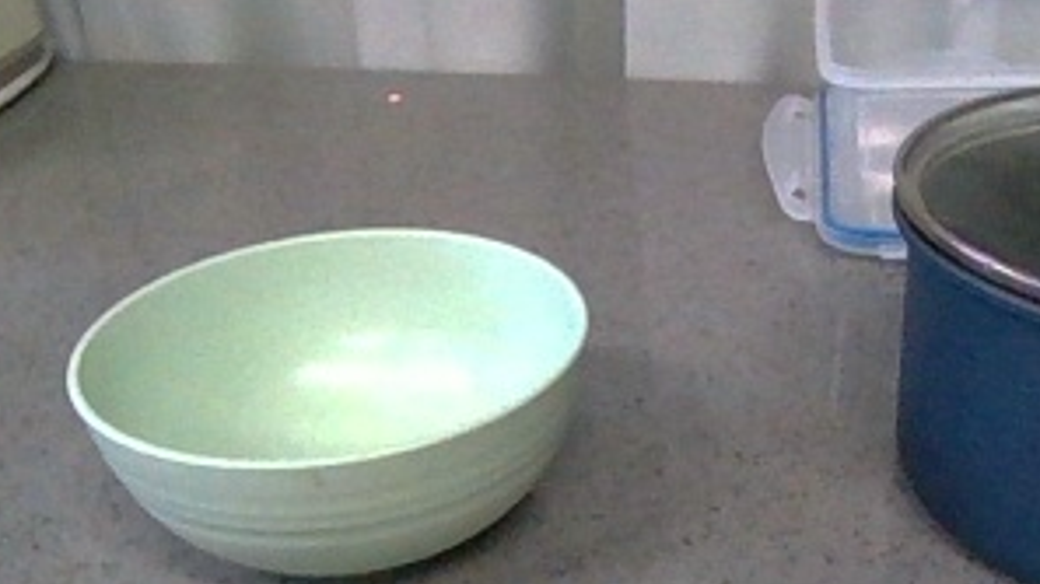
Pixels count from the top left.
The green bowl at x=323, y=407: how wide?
122 millimeters
